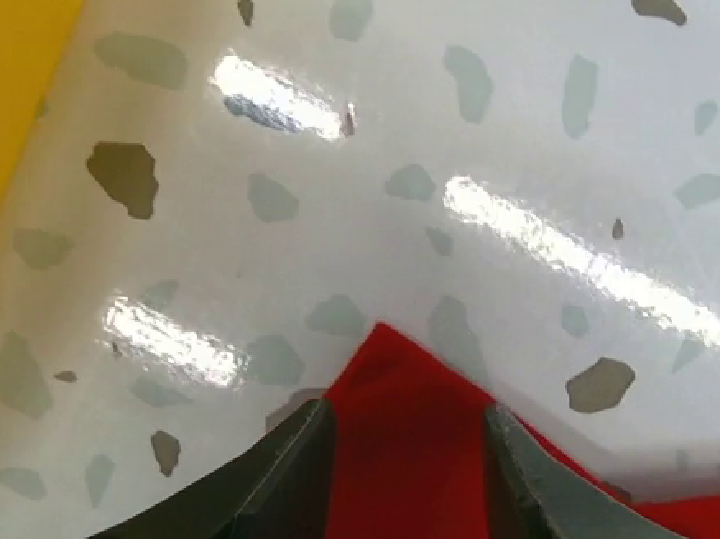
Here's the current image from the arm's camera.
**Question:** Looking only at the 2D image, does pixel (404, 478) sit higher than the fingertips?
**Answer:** no

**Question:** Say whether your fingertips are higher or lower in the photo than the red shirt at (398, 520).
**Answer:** higher

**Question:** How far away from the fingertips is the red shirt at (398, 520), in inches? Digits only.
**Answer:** 1.5

